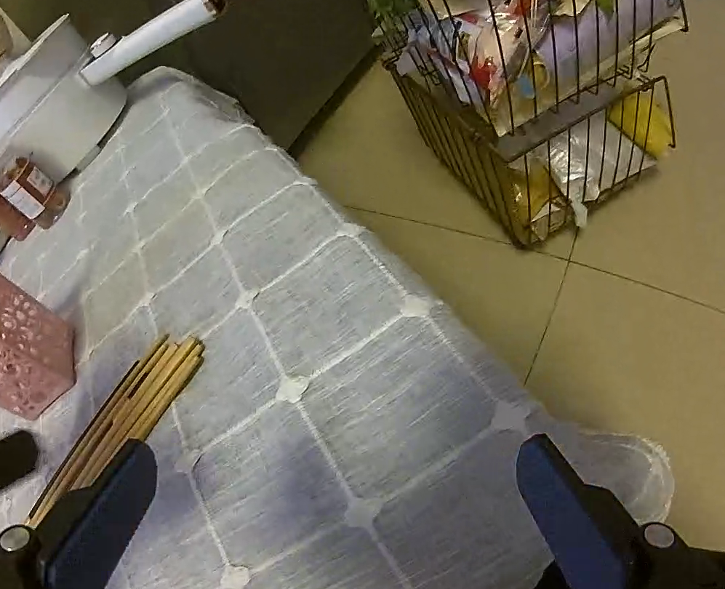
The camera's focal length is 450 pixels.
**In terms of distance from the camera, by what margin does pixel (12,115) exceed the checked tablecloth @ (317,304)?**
14.9 centimetres

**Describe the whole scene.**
A table covered with a pale, grid-patterned cloth holds thin wooden sticks, a pink perforated container, a small jar with a reddish-brown look and a white pot-like object with a handle. Beyond the table, a dark wire rack filled with assorted bags and packets stands on a tiled floor. Dark gripper fingers show at the bottom of the photo.

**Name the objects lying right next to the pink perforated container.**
A bundle of wooden sticks that look like chopsticks lies next to the pink container.

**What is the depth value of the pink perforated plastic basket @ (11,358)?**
24.3 centimetres

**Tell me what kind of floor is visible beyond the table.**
The floor is covered with large beige or yellowish tiles.

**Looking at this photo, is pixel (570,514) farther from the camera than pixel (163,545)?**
no

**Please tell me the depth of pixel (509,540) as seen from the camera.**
14.6 centimetres

